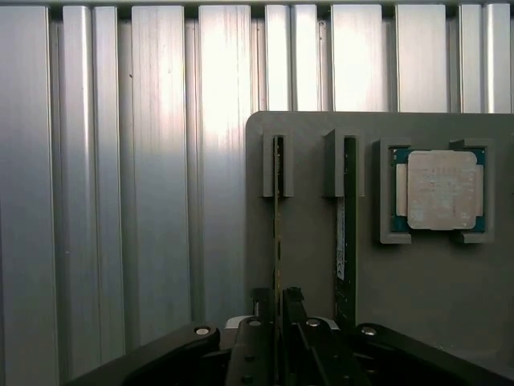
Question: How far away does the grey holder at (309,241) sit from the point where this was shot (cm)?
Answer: Estimated at 18.2cm.

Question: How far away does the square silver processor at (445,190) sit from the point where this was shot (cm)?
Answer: Estimated at 17.0cm.

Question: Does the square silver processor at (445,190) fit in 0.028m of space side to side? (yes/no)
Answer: no

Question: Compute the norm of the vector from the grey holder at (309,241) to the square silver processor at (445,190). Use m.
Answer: That's roughly 0.078m.

